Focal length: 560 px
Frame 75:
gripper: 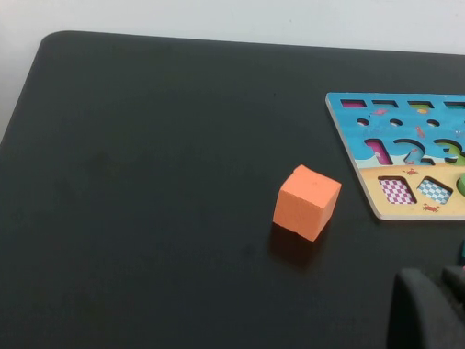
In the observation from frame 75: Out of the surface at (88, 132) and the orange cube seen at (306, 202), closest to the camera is the orange cube seen at (306, 202).
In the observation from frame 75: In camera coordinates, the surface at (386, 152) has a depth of 48.8 centimeters.
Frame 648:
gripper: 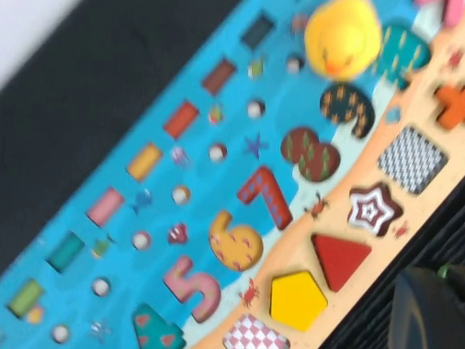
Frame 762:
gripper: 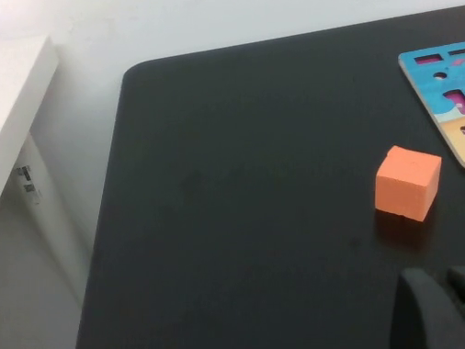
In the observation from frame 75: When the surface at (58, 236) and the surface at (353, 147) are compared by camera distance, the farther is the surface at (353, 147).
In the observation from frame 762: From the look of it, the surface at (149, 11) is 64.9 centimeters from the camera.
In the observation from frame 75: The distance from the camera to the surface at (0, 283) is 33.8 centimeters.
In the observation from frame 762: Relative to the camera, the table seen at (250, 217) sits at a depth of 40.2 centimeters.
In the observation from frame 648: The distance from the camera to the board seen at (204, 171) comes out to 34.7 centimeters.
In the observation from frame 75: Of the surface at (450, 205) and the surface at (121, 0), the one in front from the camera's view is the surface at (450, 205).
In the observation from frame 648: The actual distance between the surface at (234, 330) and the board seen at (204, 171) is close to 9.7 centimeters.
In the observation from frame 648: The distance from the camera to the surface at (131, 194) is 34.7 centimeters.
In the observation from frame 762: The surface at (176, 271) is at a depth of 37.2 centimeters.
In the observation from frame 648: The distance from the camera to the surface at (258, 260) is 33.7 centimeters.
